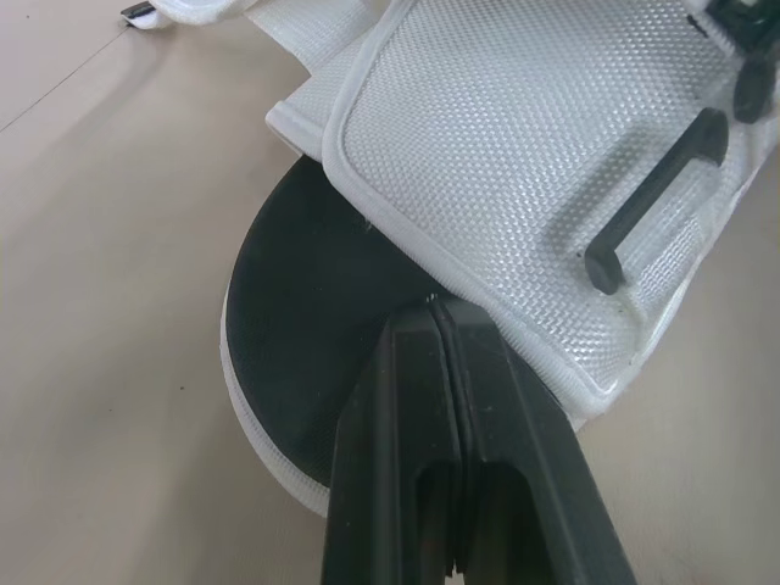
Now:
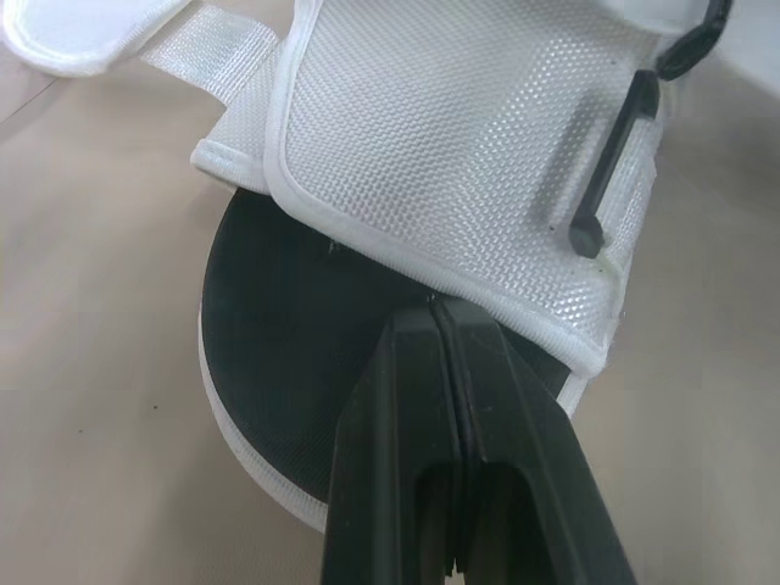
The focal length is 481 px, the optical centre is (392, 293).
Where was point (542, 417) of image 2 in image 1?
on the gripper
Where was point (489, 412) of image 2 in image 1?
on the gripper
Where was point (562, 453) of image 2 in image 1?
on the gripper
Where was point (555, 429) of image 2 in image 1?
on the gripper
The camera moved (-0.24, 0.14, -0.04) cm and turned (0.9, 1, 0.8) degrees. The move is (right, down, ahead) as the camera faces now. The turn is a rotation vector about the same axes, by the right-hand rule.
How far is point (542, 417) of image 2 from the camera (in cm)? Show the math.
Same point in image 1: it moves with the camera, so can't triangulate
Depth by eye ≈ 6.1 cm
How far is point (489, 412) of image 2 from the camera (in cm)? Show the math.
Same point in image 1: it moves with the camera, so can't triangulate
Depth by eye ≈ 6.0 cm
